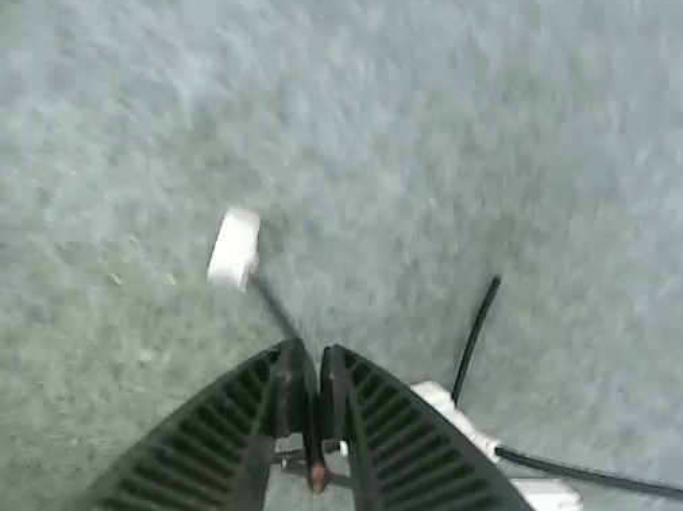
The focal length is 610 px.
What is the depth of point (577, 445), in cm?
35.0
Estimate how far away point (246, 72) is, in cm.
26.5
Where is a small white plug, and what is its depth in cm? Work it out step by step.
Position in the image: (232, 263)
Edge pixels: (228, 283), (246, 210)
Size in pixels = sqrt((246 - 228)^2 + (283 - 210)^2) = 75 px
Physical size ≈ 3.4 cm
Depth = focal length * physical size / size in pixels = 610 * 3.4 / 75 = 27.7 cm
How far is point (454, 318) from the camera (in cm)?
31.4
